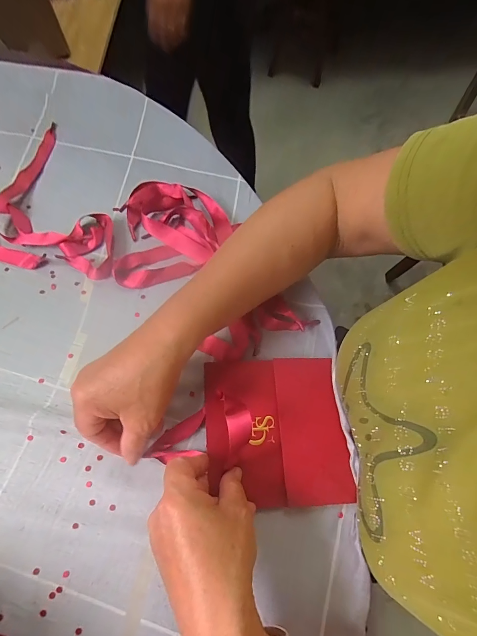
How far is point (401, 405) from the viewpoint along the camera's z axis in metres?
0.226

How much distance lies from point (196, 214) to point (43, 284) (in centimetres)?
20.1

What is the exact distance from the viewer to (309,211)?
28.2 cm

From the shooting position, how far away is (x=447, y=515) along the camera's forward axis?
184 mm

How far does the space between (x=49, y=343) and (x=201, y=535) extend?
27.4cm

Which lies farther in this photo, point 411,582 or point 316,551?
point 316,551

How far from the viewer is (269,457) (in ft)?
0.883

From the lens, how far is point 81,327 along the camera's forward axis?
347 millimetres

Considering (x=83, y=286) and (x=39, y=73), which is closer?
(x=83, y=286)

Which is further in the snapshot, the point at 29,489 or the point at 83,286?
the point at 83,286

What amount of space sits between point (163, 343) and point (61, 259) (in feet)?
0.810

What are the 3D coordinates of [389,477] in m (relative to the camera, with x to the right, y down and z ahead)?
(0.116, 0.125, 0.222)

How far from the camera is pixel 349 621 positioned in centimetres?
21.0

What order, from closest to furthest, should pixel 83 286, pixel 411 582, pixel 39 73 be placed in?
pixel 411 582
pixel 83 286
pixel 39 73

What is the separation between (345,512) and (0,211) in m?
0.540

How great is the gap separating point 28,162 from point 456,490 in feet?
2.021

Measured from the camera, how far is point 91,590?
0.225m

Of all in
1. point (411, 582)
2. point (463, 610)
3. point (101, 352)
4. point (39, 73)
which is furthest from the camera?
point (39, 73)

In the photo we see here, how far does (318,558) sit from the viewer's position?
23.9 cm

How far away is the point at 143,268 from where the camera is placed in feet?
1.239

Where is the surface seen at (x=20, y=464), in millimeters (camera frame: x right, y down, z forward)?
(-212, 144, 277)

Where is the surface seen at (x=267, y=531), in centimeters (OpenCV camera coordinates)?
(2.6, 18.8, 24.3)

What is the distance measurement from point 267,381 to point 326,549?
15.9 centimetres
